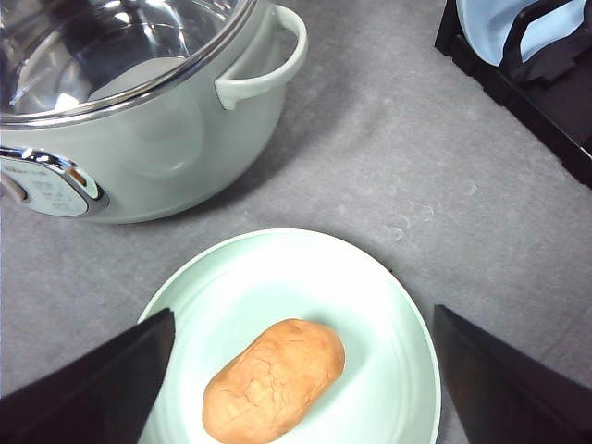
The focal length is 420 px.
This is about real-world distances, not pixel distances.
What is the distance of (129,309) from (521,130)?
13.96 inches

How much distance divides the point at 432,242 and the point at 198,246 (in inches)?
7.23

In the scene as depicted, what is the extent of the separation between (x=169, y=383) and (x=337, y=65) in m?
0.315

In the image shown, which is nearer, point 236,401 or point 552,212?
point 236,401

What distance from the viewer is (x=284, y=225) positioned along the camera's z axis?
1.105 feet

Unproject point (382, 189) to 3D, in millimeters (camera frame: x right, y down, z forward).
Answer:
(65, -26, 348)

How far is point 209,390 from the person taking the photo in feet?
0.794

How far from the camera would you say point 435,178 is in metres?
0.350

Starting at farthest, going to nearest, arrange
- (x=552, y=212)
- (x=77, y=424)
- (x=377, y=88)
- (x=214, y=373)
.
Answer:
(x=377, y=88) → (x=552, y=212) → (x=214, y=373) → (x=77, y=424)

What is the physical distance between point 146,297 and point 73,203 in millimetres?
89

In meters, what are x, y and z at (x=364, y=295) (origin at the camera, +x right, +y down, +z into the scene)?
(0.044, 0.053, 0.299)

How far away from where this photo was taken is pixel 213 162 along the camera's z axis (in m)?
0.288

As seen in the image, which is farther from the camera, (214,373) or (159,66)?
(159,66)

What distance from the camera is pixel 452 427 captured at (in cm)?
27.0

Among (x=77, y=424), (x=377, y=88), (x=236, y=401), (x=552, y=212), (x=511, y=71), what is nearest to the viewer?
(x=77, y=424)

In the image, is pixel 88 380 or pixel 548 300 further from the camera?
pixel 548 300

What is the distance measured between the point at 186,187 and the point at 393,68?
0.237m

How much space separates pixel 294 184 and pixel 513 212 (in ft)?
0.581

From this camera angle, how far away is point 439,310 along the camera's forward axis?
125 millimetres

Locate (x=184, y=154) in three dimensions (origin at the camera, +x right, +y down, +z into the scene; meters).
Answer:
(-0.076, -0.043, 0.267)

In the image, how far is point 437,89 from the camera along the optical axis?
391mm

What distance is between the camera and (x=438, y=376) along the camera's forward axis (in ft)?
0.847

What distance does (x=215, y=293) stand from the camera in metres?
0.304
